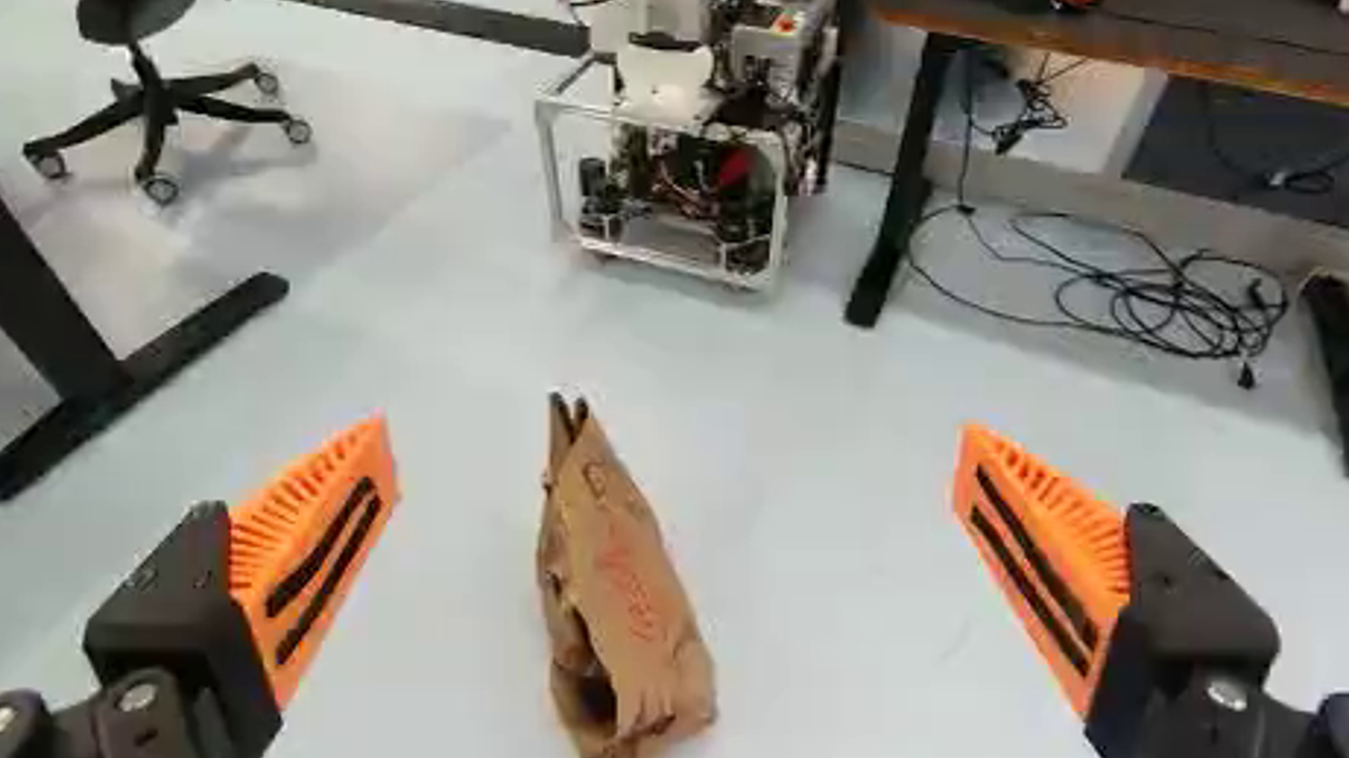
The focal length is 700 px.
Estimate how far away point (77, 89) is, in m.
2.25
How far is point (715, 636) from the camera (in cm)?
96.9
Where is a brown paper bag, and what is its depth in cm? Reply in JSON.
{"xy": [633, 668], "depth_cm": 68.7}
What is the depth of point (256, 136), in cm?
200.2
